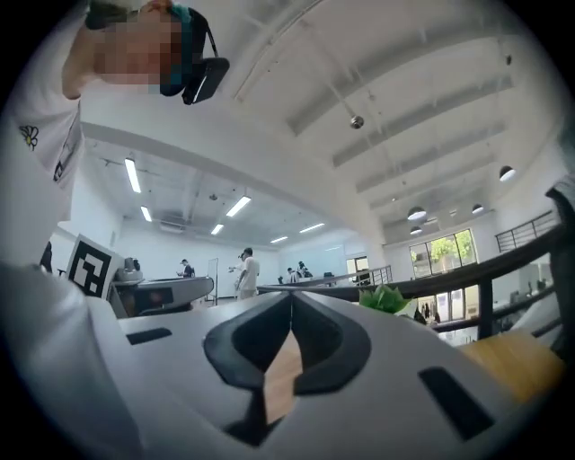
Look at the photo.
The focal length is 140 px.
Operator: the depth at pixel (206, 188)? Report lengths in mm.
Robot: About 3610 mm.
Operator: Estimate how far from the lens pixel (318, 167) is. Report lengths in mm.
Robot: About 2650 mm.
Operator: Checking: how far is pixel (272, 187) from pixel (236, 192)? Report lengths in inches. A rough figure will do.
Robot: About 116 in.
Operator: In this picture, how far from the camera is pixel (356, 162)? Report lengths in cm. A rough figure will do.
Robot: About 323 cm.
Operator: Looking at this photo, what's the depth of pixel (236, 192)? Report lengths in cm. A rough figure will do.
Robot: About 401 cm.
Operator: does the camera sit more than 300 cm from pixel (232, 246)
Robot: Yes.
